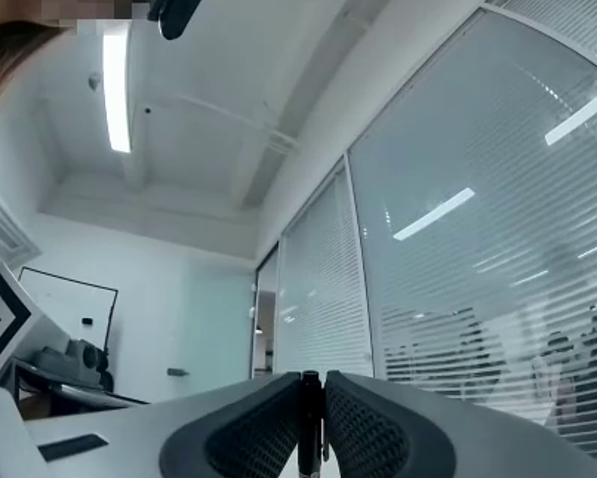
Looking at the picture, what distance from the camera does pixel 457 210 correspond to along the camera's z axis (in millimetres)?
588

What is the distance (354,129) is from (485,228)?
1.054 m

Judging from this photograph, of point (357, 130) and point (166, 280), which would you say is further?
point (166, 280)

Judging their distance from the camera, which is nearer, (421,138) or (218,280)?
(421,138)

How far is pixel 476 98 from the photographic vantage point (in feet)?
1.878

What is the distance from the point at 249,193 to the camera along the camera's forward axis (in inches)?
125.13

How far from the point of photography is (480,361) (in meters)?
0.400

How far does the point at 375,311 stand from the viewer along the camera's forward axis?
80.3 centimetres

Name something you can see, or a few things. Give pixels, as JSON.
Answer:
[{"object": "marker", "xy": [308, 472]}]

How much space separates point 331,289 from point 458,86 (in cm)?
107.7

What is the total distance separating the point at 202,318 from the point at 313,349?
1631 millimetres

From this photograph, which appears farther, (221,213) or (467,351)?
(221,213)

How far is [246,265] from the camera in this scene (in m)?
2.782

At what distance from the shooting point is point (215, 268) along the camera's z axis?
260.4 centimetres

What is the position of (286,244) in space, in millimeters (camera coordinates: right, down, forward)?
(-105, 51, 1964)

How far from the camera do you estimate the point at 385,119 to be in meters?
1.053

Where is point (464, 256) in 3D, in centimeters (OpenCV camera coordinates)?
(46.8, 4.3, 53.2)

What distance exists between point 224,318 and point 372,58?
9.035 ft
